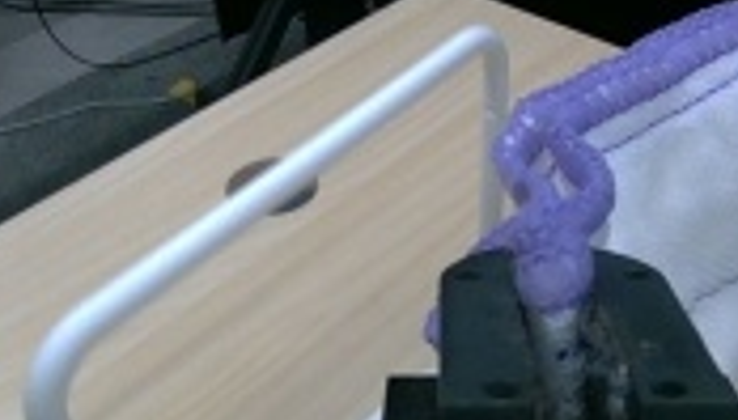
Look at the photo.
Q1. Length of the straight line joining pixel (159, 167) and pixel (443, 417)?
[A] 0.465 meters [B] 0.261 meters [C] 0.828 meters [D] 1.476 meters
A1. A

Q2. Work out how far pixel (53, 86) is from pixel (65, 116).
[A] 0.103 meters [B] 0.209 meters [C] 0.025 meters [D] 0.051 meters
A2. A

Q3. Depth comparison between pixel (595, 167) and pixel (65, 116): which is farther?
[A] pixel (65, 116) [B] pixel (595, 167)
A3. A

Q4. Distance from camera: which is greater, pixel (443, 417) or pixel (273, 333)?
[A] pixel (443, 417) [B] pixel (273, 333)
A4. B

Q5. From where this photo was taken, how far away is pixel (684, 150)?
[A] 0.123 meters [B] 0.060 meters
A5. A

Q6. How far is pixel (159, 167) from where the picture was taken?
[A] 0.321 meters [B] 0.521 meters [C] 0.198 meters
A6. B

